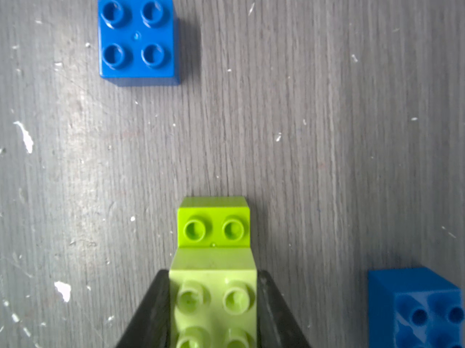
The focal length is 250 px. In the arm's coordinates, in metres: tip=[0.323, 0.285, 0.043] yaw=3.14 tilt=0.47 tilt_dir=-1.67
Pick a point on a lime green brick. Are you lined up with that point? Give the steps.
Lime green brick: pixel (211, 219)
Where the gripper would land: (222, 282)
Offset right in the image ~ -0.005 m
Offset up in the image ~ 0.020 m
Image right, in the arm's axes = (cos(yaw), sin(yaw)) = (cos(3.14), sin(3.14)) = (-1.000, 0.002)
Image up, in the arm's axes = (-sin(yaw), cos(yaw)) = (-0.002, -1.000)
Move = offset right * image right + offset up * image up = -0.005 * (-1.000, 0.002) + 0.020 * (-0.002, -1.000) = (0.005, -0.020) m
Target = tip + move = (0.323, 0.285) + (0.005, -0.020) = (0.328, 0.265) m
Distance to move = sqrt(0.005**2 + (-0.020)**2) = 0.021 m
Lined up (within 0.02 m)? 0.021 >= 0.02, so no
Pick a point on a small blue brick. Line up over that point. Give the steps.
Small blue brick: pixel (139, 25)
Where the gripper would land: (222, 282)
Offset right in the image ~ -0.036 m
Offset up in the image ~ 0.096 m
Image right, in the arm's axes = (cos(yaw), sin(yaw)) = (cos(3.14), sin(3.14)) = (-1.000, 0.002)
Image up, in the arm's axes = (-sin(yaw), cos(yaw)) = (-0.002, -1.000)
Move = offset right * image right + offset up * image up = -0.036 * (-1.000, 0.002) + 0.096 * (-0.002, -1.000) = (0.036, -0.096) m
Target = tip + move = (0.323, 0.285) + (0.036, -0.096) = (0.359, 0.189) m
Distance to move = sqrt(0.036**2 + (-0.096)**2) = 0.103 m
Lined up before the move (within 0.02 m)? 0.103 >= 0.02, so no
